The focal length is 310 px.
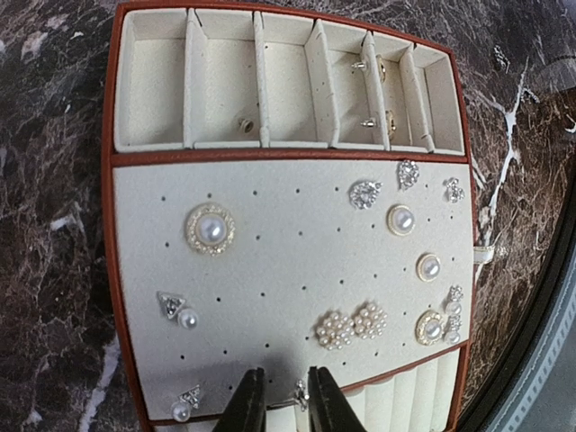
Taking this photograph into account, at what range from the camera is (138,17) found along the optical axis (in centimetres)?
8.7

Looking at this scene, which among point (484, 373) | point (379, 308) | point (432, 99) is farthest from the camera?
point (484, 373)

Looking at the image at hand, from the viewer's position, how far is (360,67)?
119mm

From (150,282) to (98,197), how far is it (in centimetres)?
4.3

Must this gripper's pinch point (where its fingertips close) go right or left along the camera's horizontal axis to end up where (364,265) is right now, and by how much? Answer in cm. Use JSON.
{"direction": "right", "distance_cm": 2.8}

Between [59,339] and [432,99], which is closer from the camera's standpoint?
[59,339]

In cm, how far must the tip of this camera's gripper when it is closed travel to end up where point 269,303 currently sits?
2.7

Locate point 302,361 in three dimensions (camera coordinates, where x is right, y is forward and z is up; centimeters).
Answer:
(0.8, 10.2, -5.1)

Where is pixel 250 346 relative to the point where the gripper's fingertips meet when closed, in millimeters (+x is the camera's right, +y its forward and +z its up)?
(-12, 4, 11)

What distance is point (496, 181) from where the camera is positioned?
0.549 ft

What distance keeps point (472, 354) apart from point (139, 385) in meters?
0.19

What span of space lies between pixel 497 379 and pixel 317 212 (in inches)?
8.38

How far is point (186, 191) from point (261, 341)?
55 mm

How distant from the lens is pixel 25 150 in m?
0.09

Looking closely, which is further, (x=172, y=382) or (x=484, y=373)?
(x=484, y=373)

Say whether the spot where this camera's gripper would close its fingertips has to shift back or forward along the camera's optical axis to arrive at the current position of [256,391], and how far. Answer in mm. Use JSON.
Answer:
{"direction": "back", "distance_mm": 18}

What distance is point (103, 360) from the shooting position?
102 millimetres

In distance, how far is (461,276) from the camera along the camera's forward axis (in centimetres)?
12.4

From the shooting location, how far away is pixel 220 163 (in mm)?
94

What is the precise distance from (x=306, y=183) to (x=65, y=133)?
3.79 inches

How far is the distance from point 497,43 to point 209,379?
28.9 centimetres

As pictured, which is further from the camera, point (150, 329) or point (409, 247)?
point (409, 247)

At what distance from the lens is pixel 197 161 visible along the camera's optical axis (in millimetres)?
94

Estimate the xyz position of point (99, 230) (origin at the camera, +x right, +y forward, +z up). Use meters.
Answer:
(-0.069, 0.103, -0.005)

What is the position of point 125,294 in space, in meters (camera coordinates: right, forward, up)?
(-0.048, 0.086, -0.024)

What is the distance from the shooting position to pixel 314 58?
0.11 metres

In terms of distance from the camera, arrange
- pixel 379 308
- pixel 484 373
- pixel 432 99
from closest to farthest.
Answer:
pixel 379 308 < pixel 432 99 < pixel 484 373
